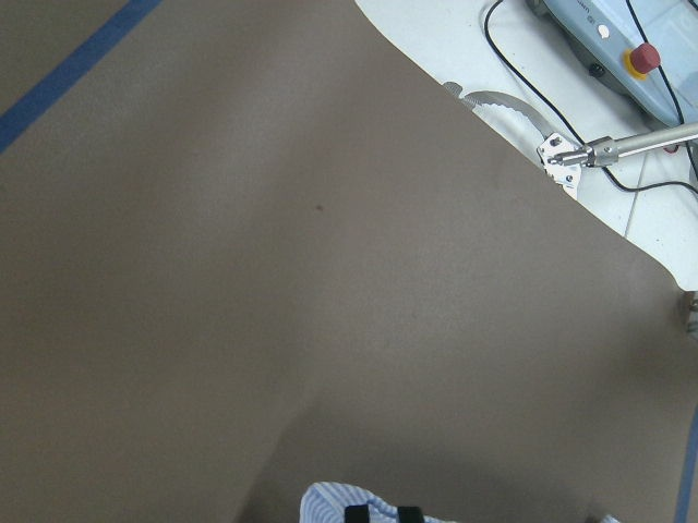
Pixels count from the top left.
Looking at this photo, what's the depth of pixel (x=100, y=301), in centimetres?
Approx. 19.6 centimetres.

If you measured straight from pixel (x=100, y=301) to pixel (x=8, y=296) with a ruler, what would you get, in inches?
Approx. 1.2 inches.

